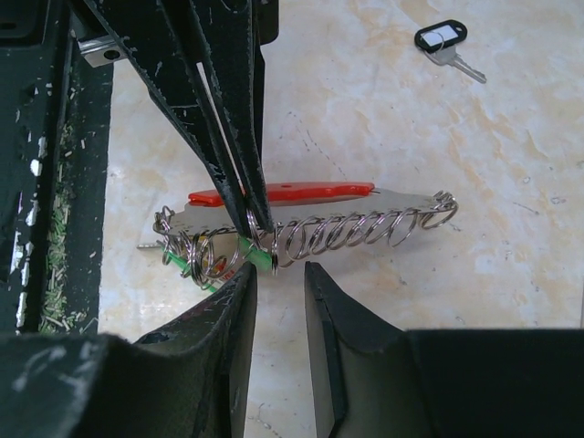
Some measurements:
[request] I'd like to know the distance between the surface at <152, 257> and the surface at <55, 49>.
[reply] 17.7 centimeters
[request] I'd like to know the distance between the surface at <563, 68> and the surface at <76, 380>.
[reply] 37.4 centimeters
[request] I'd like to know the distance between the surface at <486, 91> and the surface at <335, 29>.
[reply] 12.8 centimeters
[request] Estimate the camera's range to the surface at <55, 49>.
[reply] 26.0 centimeters
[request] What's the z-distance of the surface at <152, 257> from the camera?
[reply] 22.2 centimeters
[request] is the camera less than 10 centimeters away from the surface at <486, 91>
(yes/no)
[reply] no
